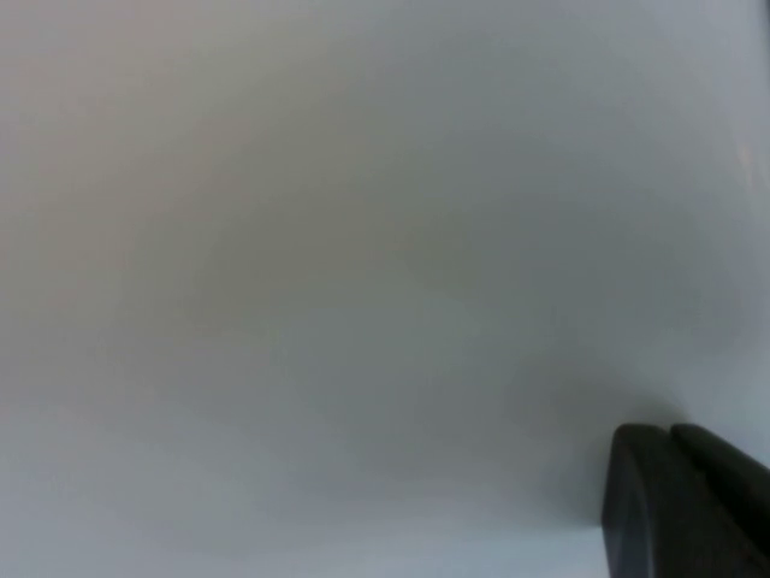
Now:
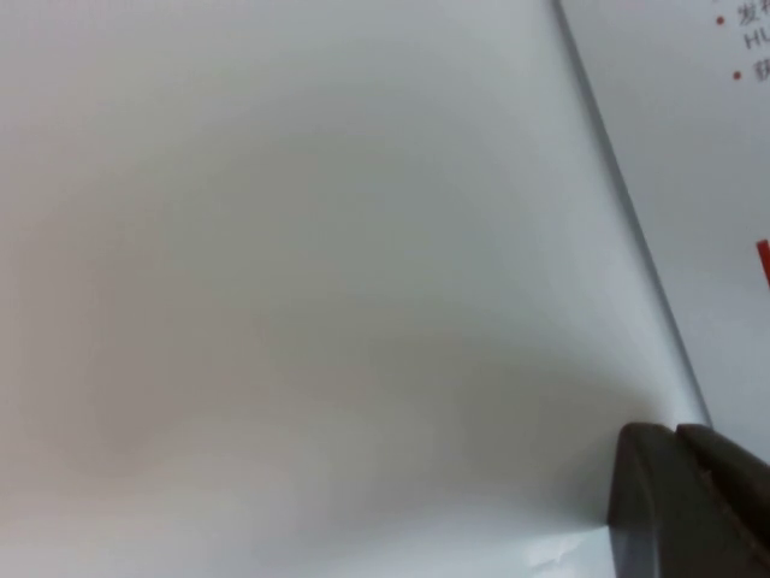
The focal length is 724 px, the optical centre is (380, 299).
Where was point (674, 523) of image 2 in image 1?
on the gripper
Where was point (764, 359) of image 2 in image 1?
out of view
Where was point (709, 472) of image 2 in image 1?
on the gripper
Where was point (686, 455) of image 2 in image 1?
on the gripper
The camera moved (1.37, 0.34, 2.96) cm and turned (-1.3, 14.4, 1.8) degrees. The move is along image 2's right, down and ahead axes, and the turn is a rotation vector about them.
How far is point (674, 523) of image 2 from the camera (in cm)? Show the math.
In image 1: it moves with the camera, so can't triangulate
Estimated depth ≈ 8.2 cm
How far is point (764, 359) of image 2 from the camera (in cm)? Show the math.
In image 1: out of view, so can't triangulate
Estimated depth ≈ 13.1 cm
